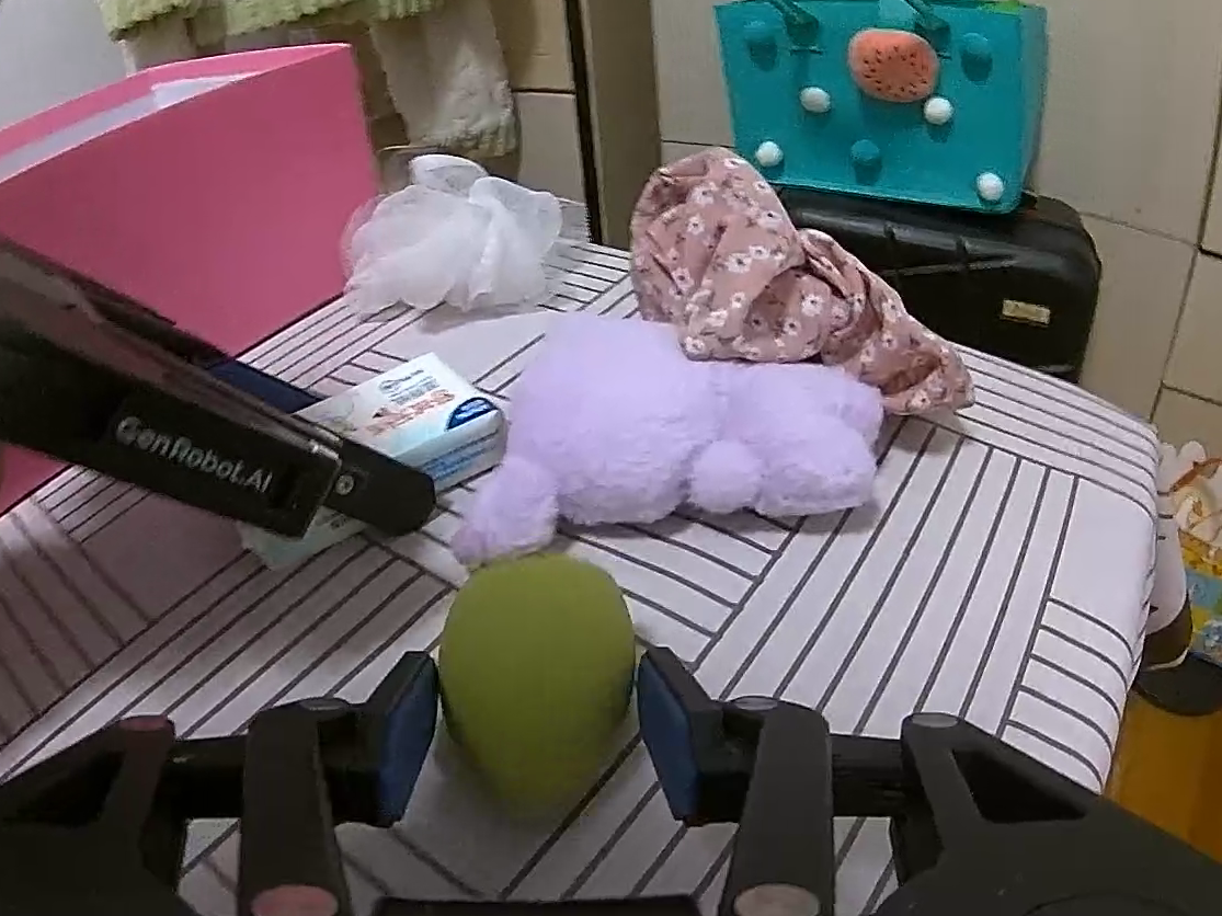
> Does the pink box at (x=201, y=186) have to move farther from or closer to the camera to get to the green sponge?
(1) closer (2) farther
1
> Is the green sponge too wide for the fingers, given they open to 2 cm?
(1) Yes (2) No
1
> Direction check: does moving the pink box at (x=201, y=186) to the patterned pink cloth at (x=749, y=285) mean going left or right in the image?
(1) left (2) right
2
> Compared with the green sponge, which side is the pink box at (x=201, y=186) on in the image, left or right?
(1) right (2) left
2
> Considering only the image's vertical axis, to reach the green sponge, which way does the pink box at (x=201, y=186) need to move?
(1) up (2) down
2
> Judging by the image, which way, down or up, should the patterned pink cloth at (x=749, y=285) go to reach the green sponge?
(1) down (2) up
1
